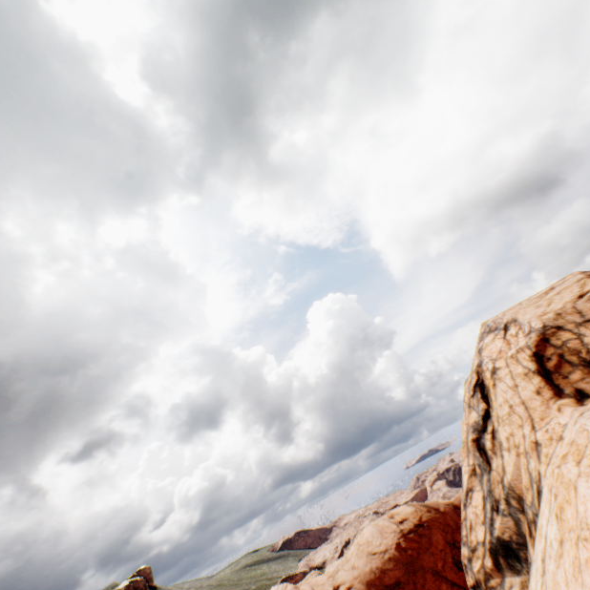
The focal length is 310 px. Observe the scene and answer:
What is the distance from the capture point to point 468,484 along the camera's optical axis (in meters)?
14.2

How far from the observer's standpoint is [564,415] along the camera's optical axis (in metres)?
9.02

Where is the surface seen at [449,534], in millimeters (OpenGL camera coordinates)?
(8982, -13947, -17698)

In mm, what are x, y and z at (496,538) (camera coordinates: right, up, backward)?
(7637, -9239, -11488)

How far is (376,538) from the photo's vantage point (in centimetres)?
1871

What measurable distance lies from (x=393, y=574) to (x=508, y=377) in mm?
13195

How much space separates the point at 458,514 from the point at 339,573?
27.4ft

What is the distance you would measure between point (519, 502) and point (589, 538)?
562 centimetres

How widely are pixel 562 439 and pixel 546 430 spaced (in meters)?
0.96

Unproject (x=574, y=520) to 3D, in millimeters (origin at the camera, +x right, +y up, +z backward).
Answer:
(6551, -5308, -7122)

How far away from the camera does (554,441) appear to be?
9240 millimetres

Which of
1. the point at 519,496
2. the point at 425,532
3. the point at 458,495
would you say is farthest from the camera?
the point at 458,495

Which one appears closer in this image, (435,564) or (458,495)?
(435,564)

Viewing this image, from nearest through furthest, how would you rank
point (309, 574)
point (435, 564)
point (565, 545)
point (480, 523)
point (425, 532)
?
point (565, 545) → point (480, 523) → point (435, 564) → point (425, 532) → point (309, 574)

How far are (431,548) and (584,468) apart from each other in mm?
14341

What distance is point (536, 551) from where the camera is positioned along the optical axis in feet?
30.9

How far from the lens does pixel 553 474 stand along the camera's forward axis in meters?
8.72

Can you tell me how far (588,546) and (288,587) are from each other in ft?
67.1

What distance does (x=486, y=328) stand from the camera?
582 inches

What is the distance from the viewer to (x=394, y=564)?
55.3ft

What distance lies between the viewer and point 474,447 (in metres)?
13.5

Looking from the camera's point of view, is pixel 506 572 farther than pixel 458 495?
No

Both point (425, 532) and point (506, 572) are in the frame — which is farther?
point (425, 532)
